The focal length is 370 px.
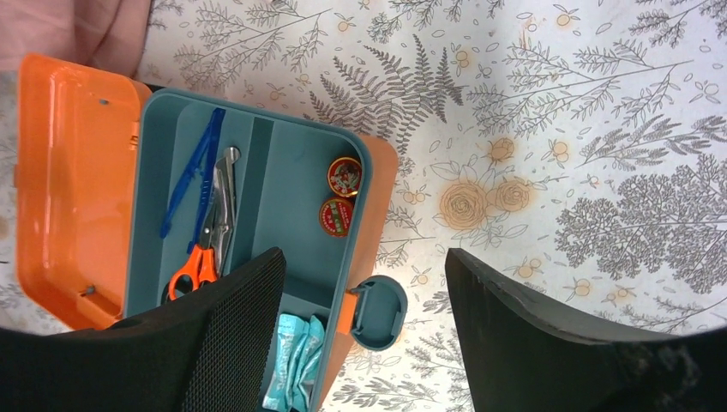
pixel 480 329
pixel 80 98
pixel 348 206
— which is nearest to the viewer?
pixel 480 329

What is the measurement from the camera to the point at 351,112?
33.3cm

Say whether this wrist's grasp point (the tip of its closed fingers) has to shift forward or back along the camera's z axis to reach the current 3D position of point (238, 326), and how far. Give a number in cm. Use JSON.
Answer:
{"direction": "back", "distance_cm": 5.1}

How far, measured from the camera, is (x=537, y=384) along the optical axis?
7.1 centimetres

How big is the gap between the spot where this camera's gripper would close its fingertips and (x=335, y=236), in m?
0.089

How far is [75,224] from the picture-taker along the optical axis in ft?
1.097

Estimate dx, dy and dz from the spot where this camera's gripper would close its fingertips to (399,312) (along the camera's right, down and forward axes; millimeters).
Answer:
(21, 45, 79)

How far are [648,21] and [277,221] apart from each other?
0.304m

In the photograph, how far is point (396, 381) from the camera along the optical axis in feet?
1.199

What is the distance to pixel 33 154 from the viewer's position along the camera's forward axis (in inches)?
12.77

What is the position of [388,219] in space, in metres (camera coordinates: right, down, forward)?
(0.020, 0.008, 0.340)

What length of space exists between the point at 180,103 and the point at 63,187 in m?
0.180

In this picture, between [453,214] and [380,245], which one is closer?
[453,214]

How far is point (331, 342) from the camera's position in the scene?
22.9 cm

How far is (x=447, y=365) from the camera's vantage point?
350 mm

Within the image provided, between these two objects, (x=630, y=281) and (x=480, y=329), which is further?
(x=630, y=281)

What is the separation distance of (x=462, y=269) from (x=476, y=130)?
8.32 inches

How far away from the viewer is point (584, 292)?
1.015ft

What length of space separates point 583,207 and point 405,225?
0.146 m

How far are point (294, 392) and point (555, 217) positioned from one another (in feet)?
0.807

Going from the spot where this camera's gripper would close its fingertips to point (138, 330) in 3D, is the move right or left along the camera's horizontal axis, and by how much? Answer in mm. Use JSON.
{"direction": "left", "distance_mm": 41}

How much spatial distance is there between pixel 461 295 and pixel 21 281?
16.38 inches

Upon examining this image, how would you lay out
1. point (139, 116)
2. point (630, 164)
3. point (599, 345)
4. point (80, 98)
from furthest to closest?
point (80, 98), point (630, 164), point (139, 116), point (599, 345)

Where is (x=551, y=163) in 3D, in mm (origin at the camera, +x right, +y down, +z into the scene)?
(150, -38, 300)

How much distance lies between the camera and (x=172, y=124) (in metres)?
0.257

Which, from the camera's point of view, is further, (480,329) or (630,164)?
(630,164)

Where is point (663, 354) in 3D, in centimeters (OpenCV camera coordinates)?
(3.5, 1.7, 4.3)
